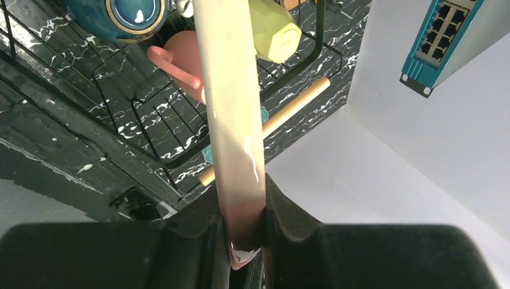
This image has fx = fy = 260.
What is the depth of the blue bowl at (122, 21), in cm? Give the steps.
Actual span ~ 9.0 cm
Edges: (76, 21), (163, 21)
Span in pixels = 163 - 76 = 87 px
Depth = focal length * actual span / span in pixels = 260 * 9.0 / 87 = 26.9 cm
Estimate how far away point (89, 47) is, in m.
0.349
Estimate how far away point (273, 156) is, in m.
0.964
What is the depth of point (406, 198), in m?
0.871
